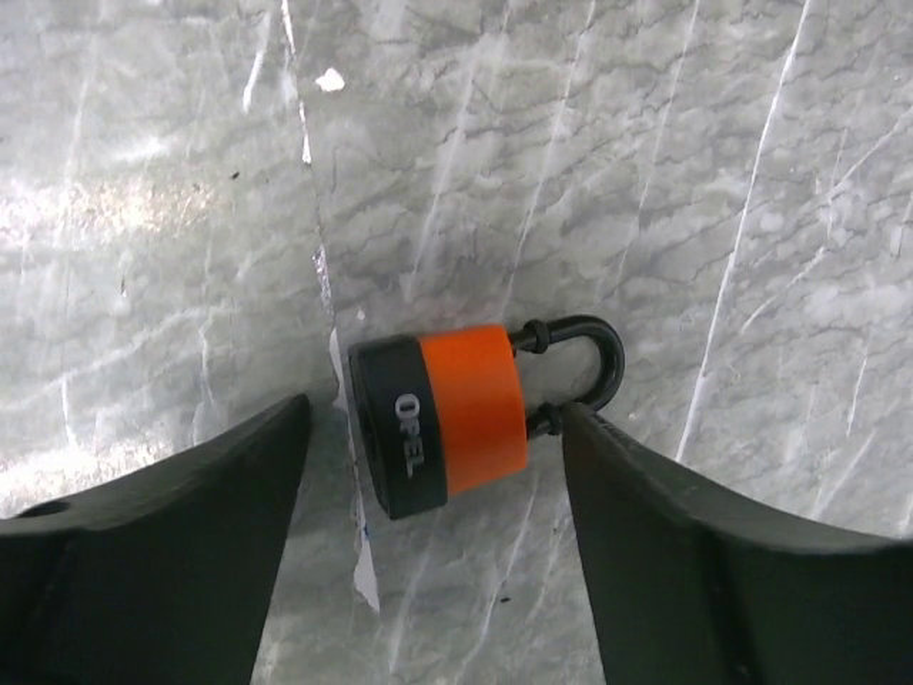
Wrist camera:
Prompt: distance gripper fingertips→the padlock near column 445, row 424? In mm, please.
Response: 9 millimetres

